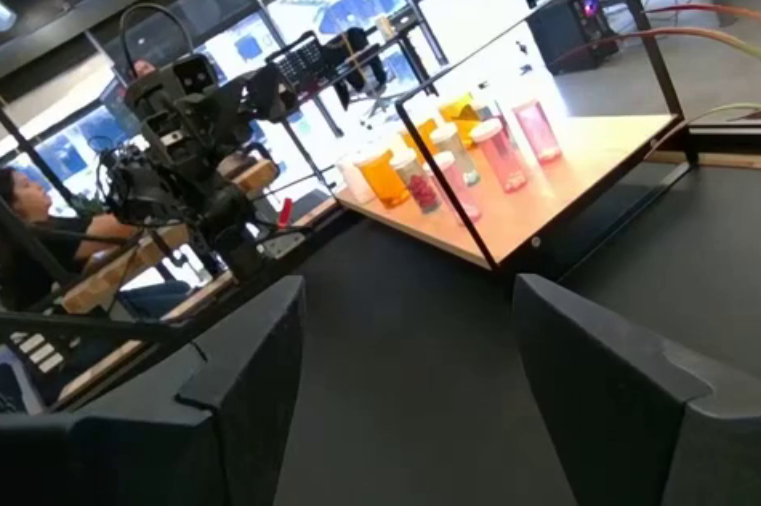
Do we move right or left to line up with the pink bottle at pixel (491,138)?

right

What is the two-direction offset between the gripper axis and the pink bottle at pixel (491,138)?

right by 10.4 centimeters / down by 5.3 centimeters

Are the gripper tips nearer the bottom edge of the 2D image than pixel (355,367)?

no

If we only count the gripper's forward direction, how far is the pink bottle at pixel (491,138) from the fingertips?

roughly 40.3 centimeters

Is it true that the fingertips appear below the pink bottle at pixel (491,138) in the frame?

yes

